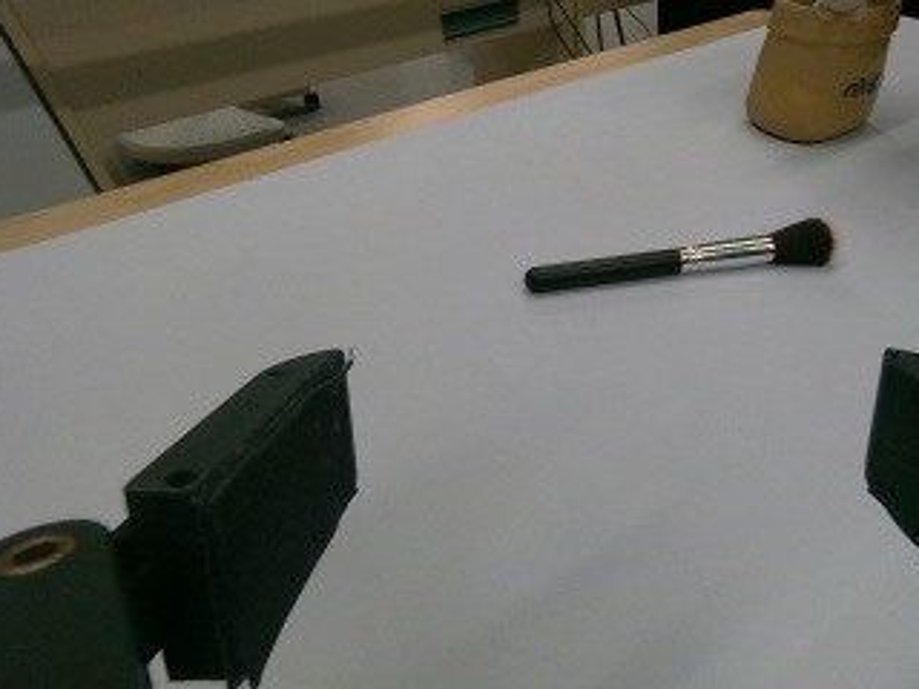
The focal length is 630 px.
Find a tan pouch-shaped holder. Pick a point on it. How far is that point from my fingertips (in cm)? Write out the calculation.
Where the fingertips would meet: pixel (599, 385), depth ≈ 11.4 cm
Tan pouch-shaped holder: pixel (817, 76), depth ≈ 37.2 cm
Ahead = object depth - fingertip depth = 37.2 - 11.4 = 25.8 cm
Right of the fingertips ≈ 15.3 cm
Down from the fingertips ≈ -16.8 cm
Distance = sqrt(ahead^2 + right^2 + down^2) = sqrt(25.8^2 + 15.3^2 + (-16.8)^2) = 34.4 cm
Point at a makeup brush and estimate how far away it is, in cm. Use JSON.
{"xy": [796, 245], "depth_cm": 29.5}
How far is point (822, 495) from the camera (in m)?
0.207
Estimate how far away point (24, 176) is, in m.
1.143
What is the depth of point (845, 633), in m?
0.173
